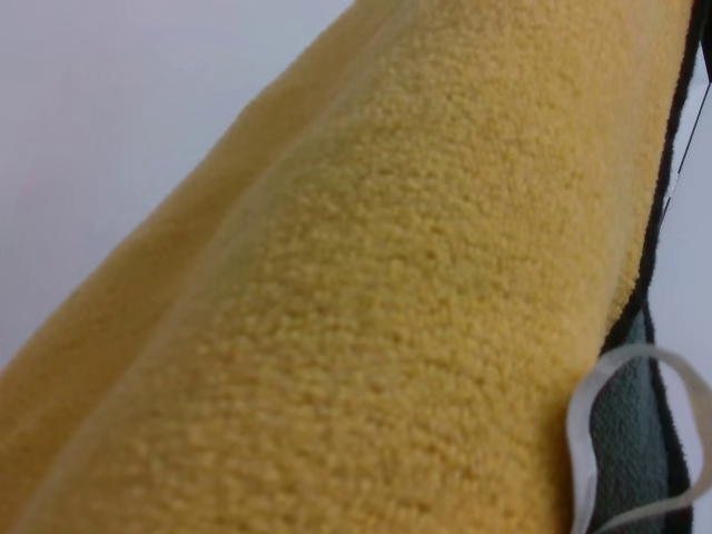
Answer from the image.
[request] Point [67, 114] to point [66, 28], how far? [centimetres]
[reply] Best guess: 3.7cm.
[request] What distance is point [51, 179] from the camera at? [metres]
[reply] Looks like 0.310m.
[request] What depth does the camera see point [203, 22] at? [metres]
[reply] Somewhere near 0.353m.
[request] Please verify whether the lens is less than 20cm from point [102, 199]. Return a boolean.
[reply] False
